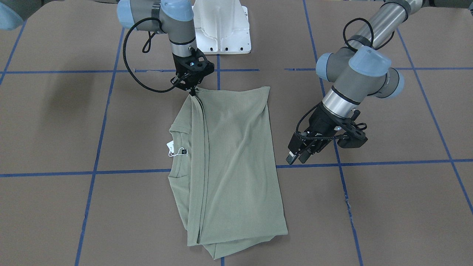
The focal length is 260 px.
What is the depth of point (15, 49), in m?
0.990
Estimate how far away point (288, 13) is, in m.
1.143
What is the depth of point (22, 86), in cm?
92.5
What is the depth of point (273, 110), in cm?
93.5
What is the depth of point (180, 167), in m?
0.824
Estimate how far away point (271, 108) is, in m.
0.932
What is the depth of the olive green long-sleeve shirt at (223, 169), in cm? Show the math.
Real size ≈ 54.5 cm
Edges: (213, 88), (233, 250)
Size in pixels = √((233 − 213)² + (250 − 88)²) = 163 px
Depth = focal length × real size ÷ size in pixels = 260 × 54.5 ÷ 163 = 86.9 cm
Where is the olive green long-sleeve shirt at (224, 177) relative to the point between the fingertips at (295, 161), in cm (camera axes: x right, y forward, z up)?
-20.3, 9.3, -5.9
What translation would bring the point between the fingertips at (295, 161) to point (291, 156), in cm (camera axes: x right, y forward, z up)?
-1.8, -3.6, 1.7
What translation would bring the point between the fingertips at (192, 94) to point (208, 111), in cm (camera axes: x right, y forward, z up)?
5.7, 0.3, -6.1
